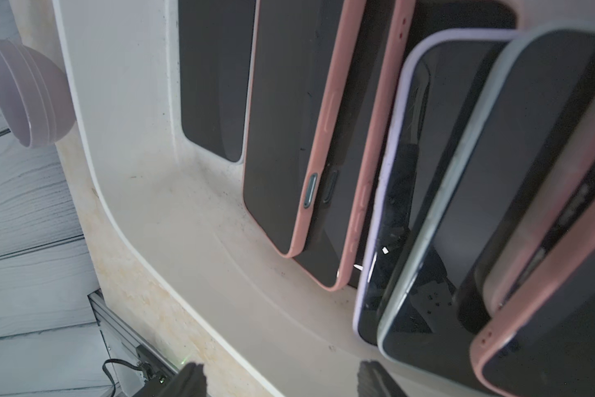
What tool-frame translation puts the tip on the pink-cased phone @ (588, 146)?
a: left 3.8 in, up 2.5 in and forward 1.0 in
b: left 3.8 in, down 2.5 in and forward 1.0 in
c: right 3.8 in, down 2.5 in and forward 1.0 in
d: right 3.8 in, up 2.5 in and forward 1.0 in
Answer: d
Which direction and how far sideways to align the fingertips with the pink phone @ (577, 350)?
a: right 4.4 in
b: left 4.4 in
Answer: a
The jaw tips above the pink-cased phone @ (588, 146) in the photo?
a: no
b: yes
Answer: a
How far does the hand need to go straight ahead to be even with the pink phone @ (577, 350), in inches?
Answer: 0.4 in
